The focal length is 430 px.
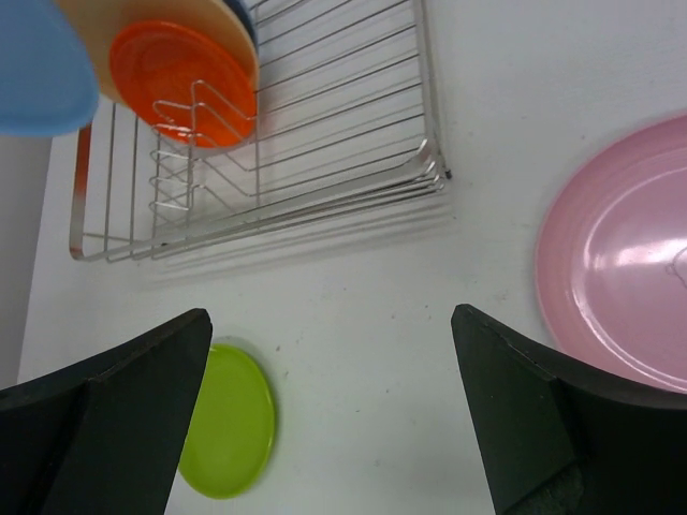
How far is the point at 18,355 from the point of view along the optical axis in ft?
2.469

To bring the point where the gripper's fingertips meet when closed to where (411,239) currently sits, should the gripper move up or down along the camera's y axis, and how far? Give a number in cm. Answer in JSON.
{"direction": "up", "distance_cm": 3.7}

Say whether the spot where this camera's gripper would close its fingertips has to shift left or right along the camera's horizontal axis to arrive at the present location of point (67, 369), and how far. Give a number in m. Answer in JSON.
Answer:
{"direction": "left", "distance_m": 0.056}

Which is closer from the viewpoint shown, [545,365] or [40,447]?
[40,447]

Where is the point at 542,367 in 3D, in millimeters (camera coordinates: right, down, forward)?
(41, 22, 87)

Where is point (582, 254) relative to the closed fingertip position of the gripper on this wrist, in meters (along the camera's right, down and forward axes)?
(0.171, -0.023, 0.145)

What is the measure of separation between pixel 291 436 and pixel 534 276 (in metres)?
0.260

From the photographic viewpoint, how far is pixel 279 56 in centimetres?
48.6

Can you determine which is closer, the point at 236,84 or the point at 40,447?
the point at 40,447

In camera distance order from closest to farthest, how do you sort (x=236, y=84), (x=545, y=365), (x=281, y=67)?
(x=545, y=365) → (x=236, y=84) → (x=281, y=67)

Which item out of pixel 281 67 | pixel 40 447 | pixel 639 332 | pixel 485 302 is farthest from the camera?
pixel 281 67

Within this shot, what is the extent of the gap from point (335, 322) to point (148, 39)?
32.2 cm

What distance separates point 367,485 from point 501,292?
19.5 centimetres

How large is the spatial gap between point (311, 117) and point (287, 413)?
11.89 inches

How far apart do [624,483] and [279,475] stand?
0.394 m

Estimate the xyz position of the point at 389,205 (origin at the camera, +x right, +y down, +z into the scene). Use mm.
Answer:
(39, -50, 386)

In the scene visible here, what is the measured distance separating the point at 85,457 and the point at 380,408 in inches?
11.98

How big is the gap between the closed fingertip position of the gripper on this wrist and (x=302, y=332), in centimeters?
27.0

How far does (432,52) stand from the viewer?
38.9 centimetres

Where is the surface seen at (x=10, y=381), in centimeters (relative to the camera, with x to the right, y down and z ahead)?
(-59.0, 21.3, 73.8)

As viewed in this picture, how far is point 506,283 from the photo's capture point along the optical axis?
0.324 metres

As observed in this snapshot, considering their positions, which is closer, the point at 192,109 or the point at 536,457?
the point at 536,457

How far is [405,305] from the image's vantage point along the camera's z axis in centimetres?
36.3

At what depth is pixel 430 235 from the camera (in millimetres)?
361

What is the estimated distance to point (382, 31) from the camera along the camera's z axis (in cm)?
42.0

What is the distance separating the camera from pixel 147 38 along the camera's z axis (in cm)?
39.8

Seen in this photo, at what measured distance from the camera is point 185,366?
0.125 metres
